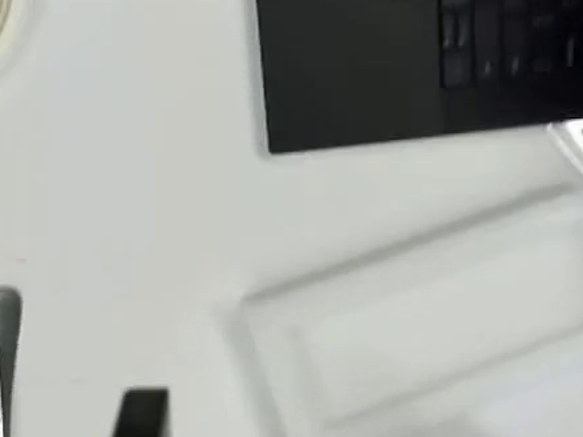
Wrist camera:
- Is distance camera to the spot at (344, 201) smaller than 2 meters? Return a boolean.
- True
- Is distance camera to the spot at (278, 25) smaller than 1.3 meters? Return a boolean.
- True
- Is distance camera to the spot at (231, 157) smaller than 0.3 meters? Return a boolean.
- False
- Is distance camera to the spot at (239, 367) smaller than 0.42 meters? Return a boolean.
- False
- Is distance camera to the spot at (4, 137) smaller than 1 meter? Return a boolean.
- True
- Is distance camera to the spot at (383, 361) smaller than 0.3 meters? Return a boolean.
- False
